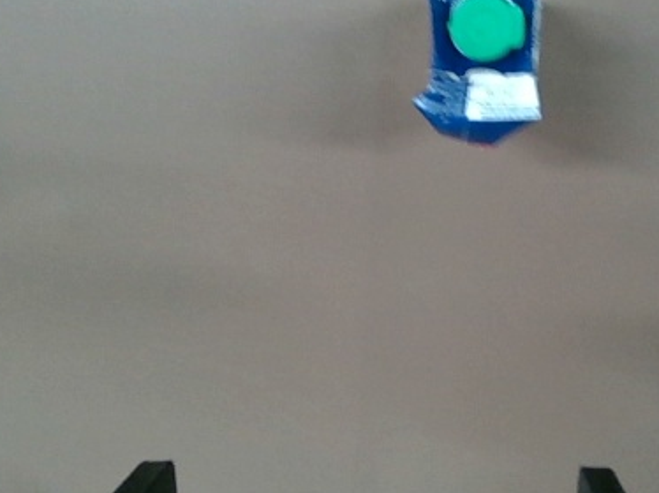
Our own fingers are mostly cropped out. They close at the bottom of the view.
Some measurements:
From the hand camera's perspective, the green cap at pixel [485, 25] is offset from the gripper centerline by 5.5 in up.
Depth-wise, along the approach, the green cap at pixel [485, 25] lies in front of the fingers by 6.8 in.
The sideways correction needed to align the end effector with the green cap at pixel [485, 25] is 1.5 in right.
